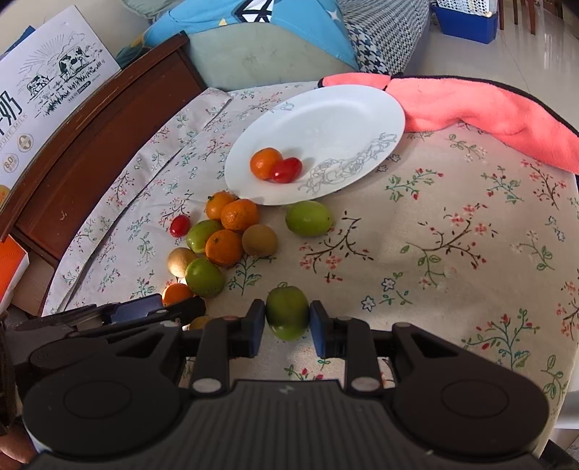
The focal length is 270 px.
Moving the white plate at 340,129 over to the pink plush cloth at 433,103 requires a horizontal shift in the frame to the right.
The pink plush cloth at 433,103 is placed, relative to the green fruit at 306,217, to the right in this shot.
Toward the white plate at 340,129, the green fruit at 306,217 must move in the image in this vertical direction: up.
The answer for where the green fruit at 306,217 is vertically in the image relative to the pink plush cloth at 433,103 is down.
